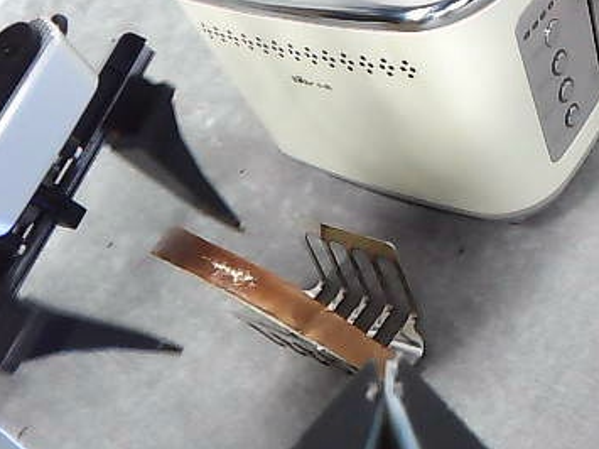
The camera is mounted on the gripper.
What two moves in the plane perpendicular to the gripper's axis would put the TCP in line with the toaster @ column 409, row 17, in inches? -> The gripper should go 0.4 in right and 1.5 in up.
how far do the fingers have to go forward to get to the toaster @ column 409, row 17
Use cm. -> I'd say 26.6 cm.
